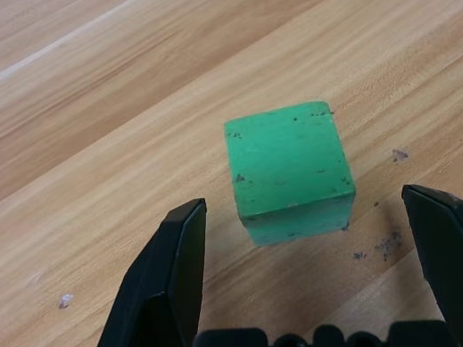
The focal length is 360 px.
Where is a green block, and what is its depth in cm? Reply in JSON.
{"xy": [289, 181], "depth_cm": 11.9}
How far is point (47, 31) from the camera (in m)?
0.22
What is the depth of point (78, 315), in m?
0.15
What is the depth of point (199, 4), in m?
0.21
